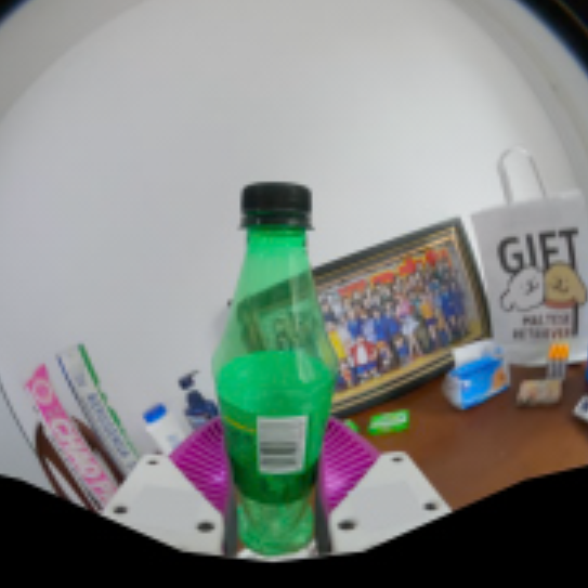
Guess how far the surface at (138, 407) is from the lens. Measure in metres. 0.713 m
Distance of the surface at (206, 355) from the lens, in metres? 0.705 m
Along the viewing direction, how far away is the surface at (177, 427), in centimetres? 53.2 cm
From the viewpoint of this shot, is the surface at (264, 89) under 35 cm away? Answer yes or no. no
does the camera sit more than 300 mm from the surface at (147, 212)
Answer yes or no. yes
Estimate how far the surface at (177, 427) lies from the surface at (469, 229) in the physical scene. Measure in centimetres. 91.5 cm
